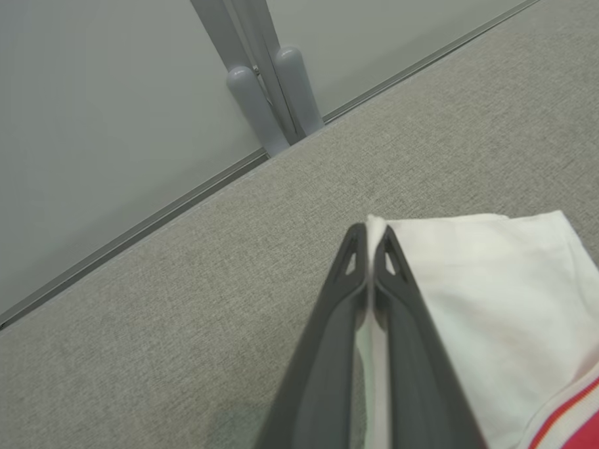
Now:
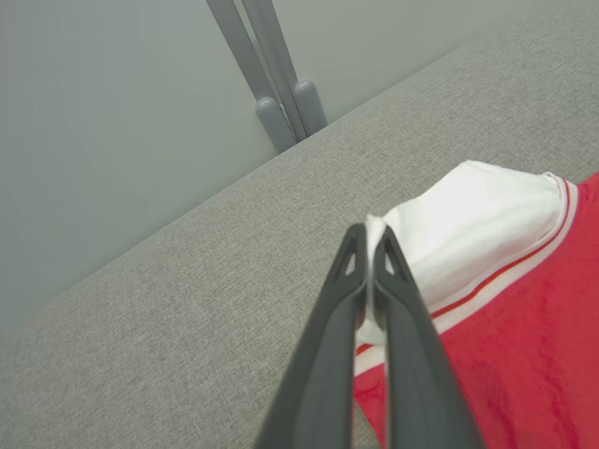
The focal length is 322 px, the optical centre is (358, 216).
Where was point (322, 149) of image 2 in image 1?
[314, 179]
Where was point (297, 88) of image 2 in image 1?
[279, 56]
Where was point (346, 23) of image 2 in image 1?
out of view
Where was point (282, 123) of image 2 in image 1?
[260, 96]
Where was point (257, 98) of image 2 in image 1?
[229, 68]
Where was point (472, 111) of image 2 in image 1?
[521, 144]
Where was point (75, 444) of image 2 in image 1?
out of view
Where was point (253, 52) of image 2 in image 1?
[224, 9]
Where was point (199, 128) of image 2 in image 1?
[155, 104]
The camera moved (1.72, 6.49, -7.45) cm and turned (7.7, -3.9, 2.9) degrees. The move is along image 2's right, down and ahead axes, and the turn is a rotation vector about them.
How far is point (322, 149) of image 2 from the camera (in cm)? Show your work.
Same point in image 1: (314, 179)
Lens distortion: small
Corrected for the turn = (314, 179) rotated by (-7.7, 3.9, -2.9) degrees = (336, 224)
Disparity in y = 224 - 149 = 75 px
Pixels from centre = 224 - 216 = 8 px
Depth = (focal length · move down - pixels from centre · move ahead) / disparity = (322 · 6.49 - 8 · (-7.45)) / 75 = (2089.78 - (-59.6)) / 75 = 2149.38 / 75 = 28.7 cm
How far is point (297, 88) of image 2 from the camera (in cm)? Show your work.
Same point in image 1: (279, 56)
Lens distortion: small
Corrected for the turn = (279, 56) rotated by (-7.7, 3.9, -2.9) degrees = (299, 112)
Disparity in y = 112 - 88 = 24 px
Pixels from centre = 112 - 216 = -104 px
Depth = (focal length · move down - pixels from centre · move ahead) / disparity = (322 · 6.49 - (-104) · (-7.45)) / 24 = (2089.78 - 774.8) / 24 = 1314.98 / 24 = 54.8 cm
